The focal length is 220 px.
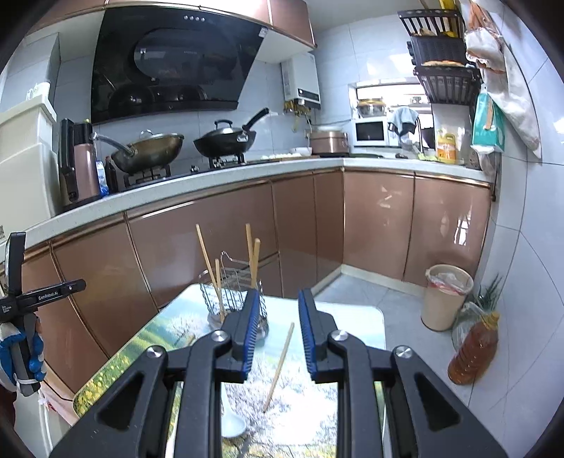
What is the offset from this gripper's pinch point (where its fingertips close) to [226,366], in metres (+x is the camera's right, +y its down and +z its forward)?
(-0.020, 0.009, -0.063)

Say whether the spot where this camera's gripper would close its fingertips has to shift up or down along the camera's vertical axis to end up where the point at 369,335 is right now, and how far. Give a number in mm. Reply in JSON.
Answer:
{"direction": "down", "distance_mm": 184}

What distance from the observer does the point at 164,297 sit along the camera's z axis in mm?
624

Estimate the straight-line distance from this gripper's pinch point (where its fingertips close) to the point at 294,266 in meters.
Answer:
0.951

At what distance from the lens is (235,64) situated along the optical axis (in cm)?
90.1

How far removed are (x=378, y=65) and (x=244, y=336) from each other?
6.668 feet

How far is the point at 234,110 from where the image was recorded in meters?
1.213

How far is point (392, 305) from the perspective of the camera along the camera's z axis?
1116 millimetres

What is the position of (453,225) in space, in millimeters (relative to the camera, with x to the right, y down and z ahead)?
(903, -65, 860)

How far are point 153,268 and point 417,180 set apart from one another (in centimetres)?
122.9

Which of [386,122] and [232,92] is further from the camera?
[386,122]

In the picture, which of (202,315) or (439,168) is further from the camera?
(439,168)

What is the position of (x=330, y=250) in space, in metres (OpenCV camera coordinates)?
(0.313, 0.080, 1.308)

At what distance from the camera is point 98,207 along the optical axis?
0.422m

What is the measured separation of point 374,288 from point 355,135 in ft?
4.006

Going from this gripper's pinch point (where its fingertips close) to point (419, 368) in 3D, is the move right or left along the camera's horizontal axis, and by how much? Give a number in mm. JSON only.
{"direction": "right", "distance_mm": 47}

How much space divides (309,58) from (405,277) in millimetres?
1891

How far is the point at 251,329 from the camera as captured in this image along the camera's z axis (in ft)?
0.291

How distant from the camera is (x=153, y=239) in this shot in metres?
0.569

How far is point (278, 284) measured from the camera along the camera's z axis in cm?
100.9

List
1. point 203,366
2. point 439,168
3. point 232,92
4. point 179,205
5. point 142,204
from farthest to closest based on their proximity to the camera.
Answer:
point 232,92
point 439,168
point 179,205
point 142,204
point 203,366

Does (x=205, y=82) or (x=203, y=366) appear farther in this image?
(x=205, y=82)

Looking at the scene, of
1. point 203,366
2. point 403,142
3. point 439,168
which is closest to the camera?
point 203,366

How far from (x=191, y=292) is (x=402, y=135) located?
4.834 ft

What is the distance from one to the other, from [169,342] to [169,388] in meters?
0.482

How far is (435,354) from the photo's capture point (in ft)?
2.353

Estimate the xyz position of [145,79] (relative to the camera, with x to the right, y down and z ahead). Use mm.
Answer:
(-635, -750, 671)
